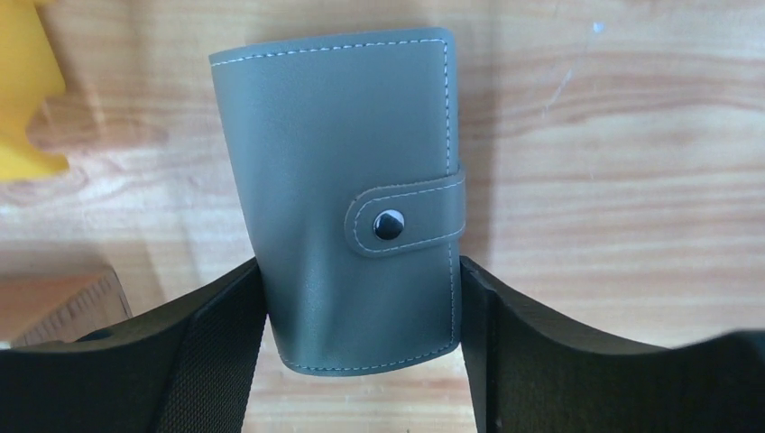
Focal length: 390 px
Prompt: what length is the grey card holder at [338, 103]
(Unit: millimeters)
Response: 97 mm

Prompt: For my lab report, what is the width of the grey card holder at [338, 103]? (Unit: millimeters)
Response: 66 mm

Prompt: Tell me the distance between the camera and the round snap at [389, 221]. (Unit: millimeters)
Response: 109 mm

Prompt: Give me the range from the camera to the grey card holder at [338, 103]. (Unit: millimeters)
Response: 100 mm

